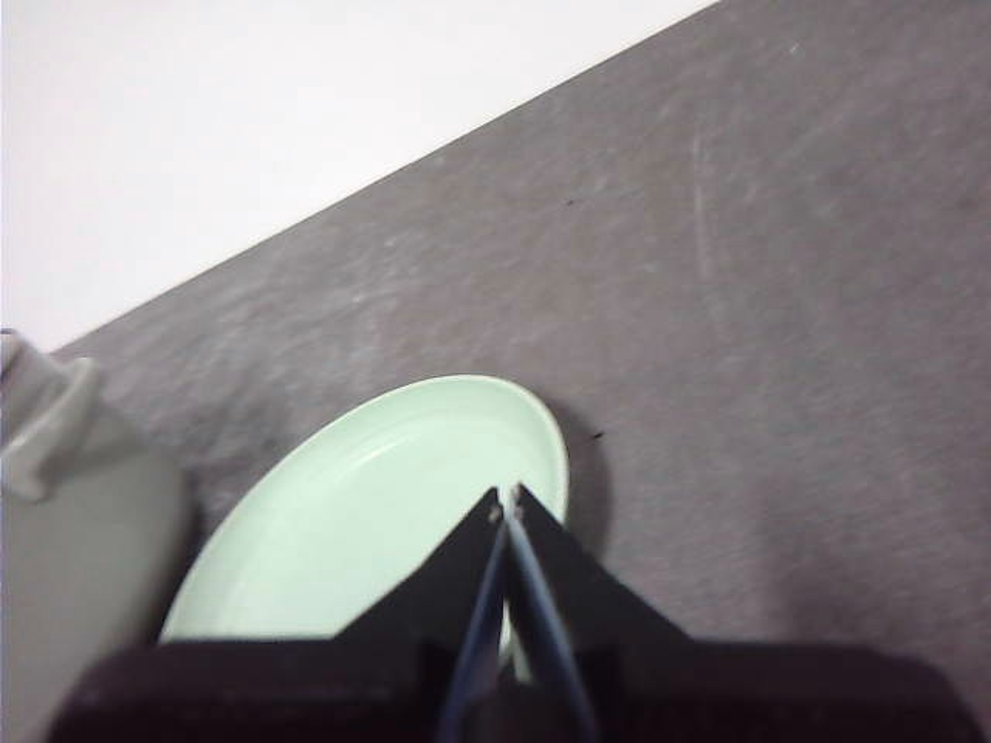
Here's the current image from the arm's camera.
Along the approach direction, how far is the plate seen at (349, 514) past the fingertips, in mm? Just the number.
185
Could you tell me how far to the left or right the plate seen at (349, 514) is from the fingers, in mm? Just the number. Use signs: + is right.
-79
